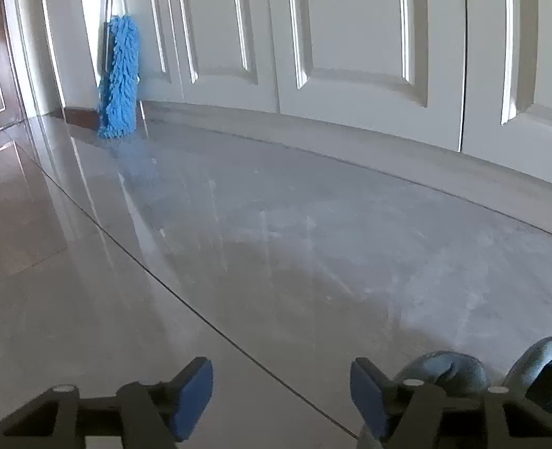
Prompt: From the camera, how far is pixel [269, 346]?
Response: 14.0 in

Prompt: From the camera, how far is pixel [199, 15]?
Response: 32.2 in

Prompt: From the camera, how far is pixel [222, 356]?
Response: 13.6 in

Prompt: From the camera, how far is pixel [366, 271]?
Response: 17.3 in

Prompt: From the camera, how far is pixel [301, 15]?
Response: 24.7 in

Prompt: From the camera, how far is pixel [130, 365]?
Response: 13.3 in

